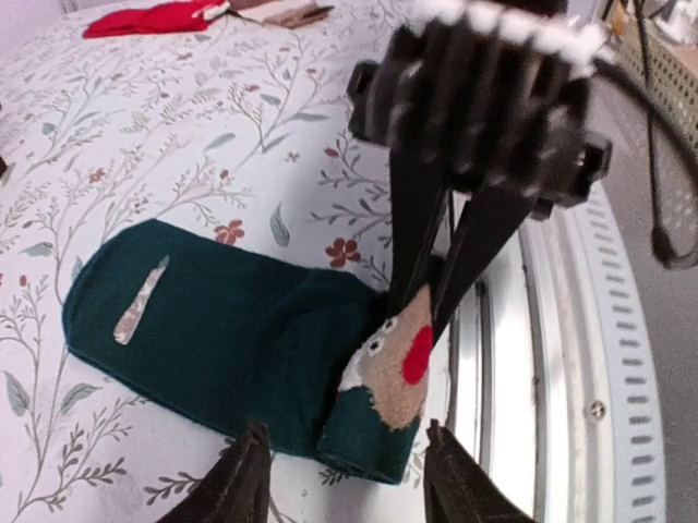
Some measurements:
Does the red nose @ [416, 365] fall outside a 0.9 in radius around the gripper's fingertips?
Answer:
yes
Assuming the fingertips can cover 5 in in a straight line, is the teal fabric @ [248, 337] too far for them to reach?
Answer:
no
